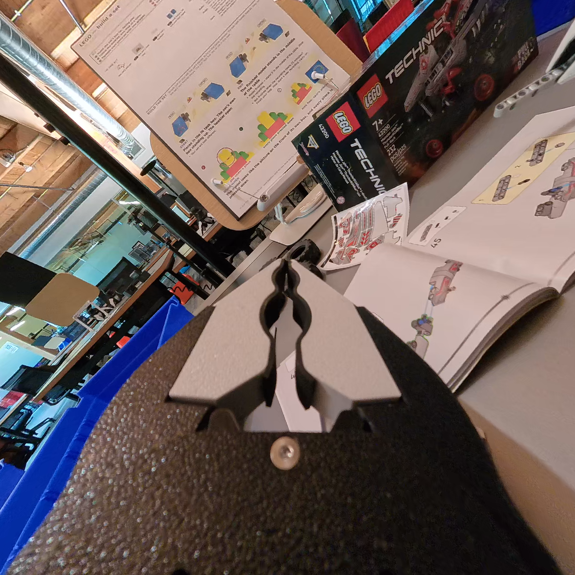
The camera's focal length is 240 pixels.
Is the spot at pixel [24, 514] farther from the camera than the printed poster @ [211, 102], or is it the other way around?
The printed poster @ [211, 102]
I'm trying to tell which is farther from the camera, the dark set box @ [435, 102] or the spot at pixel [156, 307].
The spot at pixel [156, 307]
Along the viewing direction, how far away is the spot at pixel [138, 339]?
14.4 in
The spot at pixel [541, 124] — depth?
9.2 in
Please report the distance between the lens and the spot at pixel [320, 334].
3.3 in
Along the camera's depth axis, how much farther is the spot at pixel [183, 40] than the spot at pixel [408, 178]?
3.3 in
